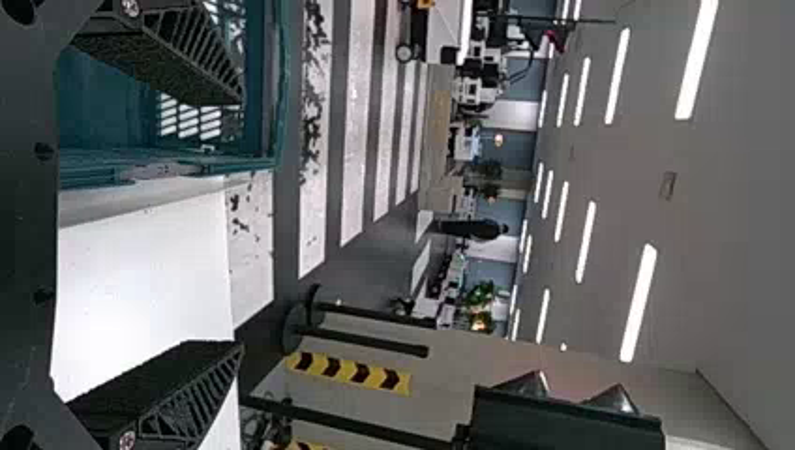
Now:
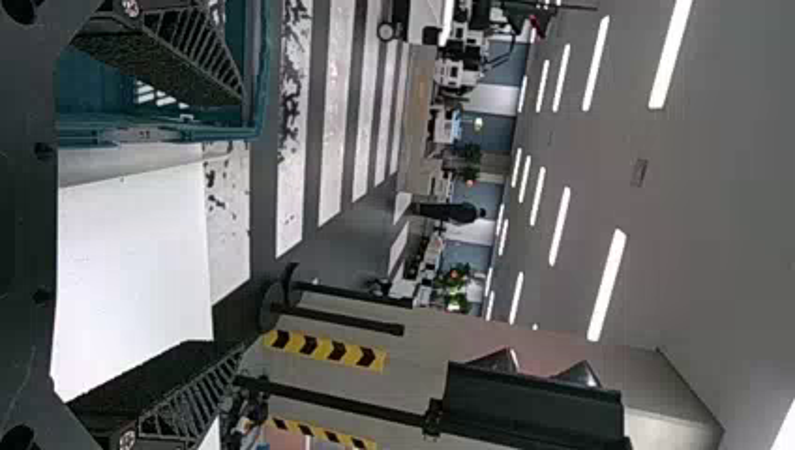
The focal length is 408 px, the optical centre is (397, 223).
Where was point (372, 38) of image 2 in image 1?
[390, 60]
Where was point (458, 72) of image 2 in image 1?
[476, 89]
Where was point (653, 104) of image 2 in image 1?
[680, 114]
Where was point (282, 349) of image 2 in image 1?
[305, 372]
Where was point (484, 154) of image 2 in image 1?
[505, 170]
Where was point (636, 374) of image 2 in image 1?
[675, 397]
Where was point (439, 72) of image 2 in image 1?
[458, 90]
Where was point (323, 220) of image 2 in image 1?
[345, 240]
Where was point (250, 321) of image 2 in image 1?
[273, 344]
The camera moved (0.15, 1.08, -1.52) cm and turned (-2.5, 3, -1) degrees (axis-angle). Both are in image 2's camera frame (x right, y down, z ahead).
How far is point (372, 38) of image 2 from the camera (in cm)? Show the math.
Match in image 1: (390, 60)
Lens distortion: small
Without the rotation = (390, 60) rotated by (2.5, -3, 1) degrees = (371, 38)
Parallax in x = 371 - 372 = -1 px, too small to triangulate
Estimated depth ≈ 402.5 cm
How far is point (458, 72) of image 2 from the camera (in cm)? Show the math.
Match in image 1: (476, 89)
Lens distortion: small
Without the rotation = (476, 89) rotated by (2.5, -3, 1) degrees = (458, 72)
Parallax in x = 458 - 458 = 0 px, too small to triangulate
Estimated depth ≈ 880.5 cm
